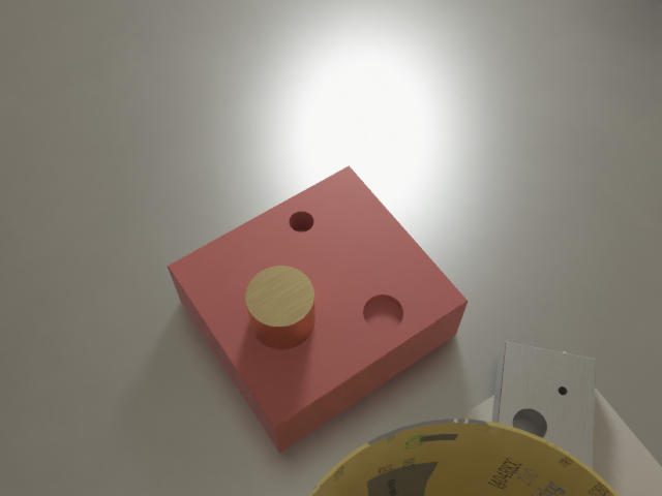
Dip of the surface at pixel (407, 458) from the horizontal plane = 87°
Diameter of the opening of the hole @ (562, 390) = 0.2 inches
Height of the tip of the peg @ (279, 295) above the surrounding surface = 1.3 inches
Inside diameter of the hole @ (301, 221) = 0.6 inches
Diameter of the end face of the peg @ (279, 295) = 1.5 inches
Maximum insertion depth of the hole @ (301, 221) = 0.9 inches
